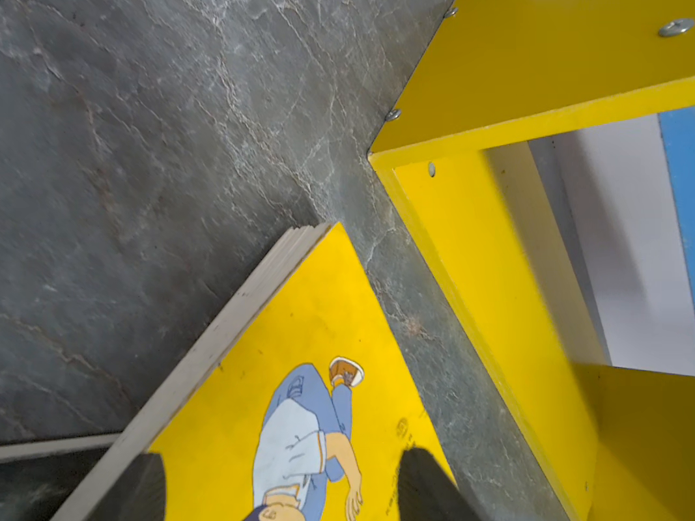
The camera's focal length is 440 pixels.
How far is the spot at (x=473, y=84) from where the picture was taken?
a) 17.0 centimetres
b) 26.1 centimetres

b

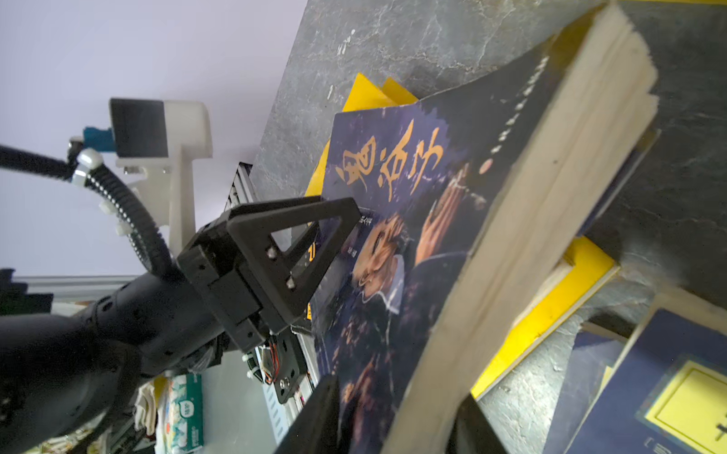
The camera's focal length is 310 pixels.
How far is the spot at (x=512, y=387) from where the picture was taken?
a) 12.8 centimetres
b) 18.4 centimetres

b

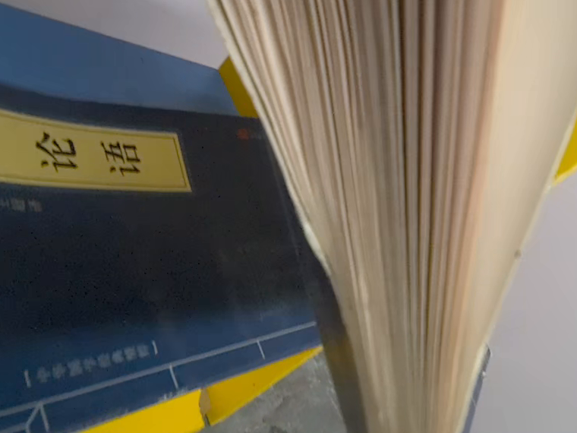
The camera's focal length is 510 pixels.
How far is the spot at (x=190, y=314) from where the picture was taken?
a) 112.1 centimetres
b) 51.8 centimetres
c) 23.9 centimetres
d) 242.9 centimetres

c

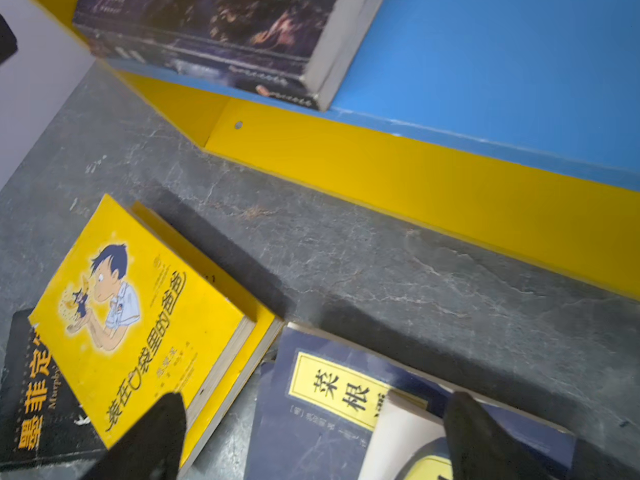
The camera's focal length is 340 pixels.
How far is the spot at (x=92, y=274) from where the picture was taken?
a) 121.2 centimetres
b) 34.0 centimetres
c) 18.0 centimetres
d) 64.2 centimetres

b

